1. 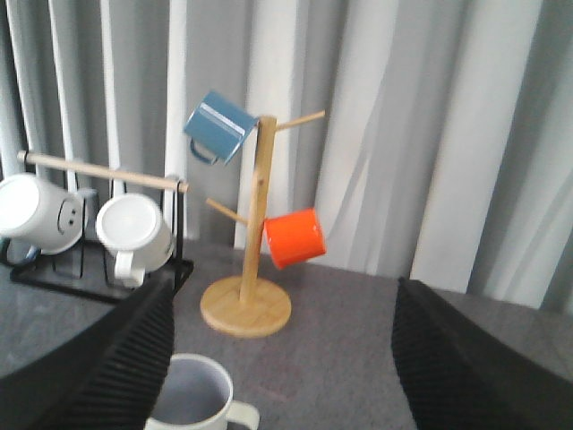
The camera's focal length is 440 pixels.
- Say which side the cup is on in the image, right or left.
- Left
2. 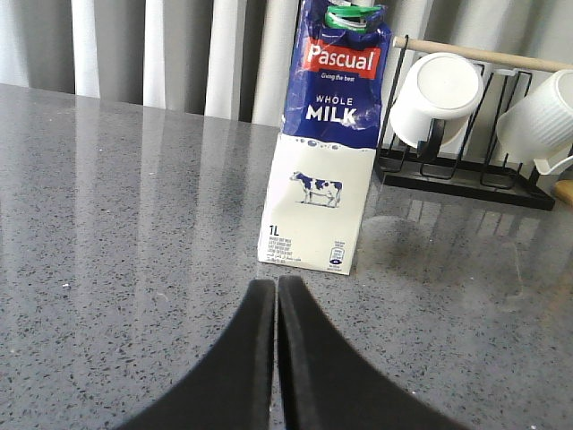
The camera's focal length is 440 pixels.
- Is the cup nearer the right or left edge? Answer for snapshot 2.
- Right
